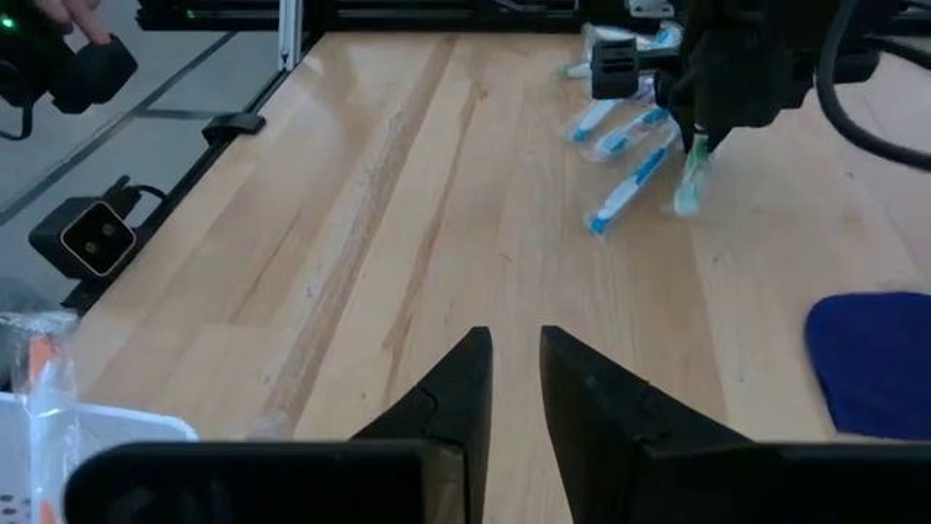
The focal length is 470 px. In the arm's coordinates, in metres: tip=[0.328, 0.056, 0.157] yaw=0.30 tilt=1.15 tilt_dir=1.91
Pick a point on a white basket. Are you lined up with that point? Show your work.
White basket: at (114, 427)
Where the gripper would land, going straight down: below the picture
Offset right in the picture ~ -0.157 m
Offset up in the picture ~ 0.020 m
Picture right, in the arm's axes = (cos(yaw), sin(yaw)) = (cos(0.30), sin(0.30)) = (0.955, 0.296)
Picture up, in the arm's axes = (-sin(yaw), cos(yaw)) = (-0.296, 0.955)
Move = offset right * picture right + offset up * picture up = -0.157 * (0.955, 0.296) + 0.020 * (-0.296, 0.955) = (-0.156, -0.027) m
New position = tip + move = (0.328, 0.056) + (-0.156, -0.027) = (0.172, 0.029) m
Distance to move = sqrt((-0.156)**2 + (-0.027)**2) = 0.158 m
Lined up (within 0.02 m)? 0.158 >= 0.02, so no
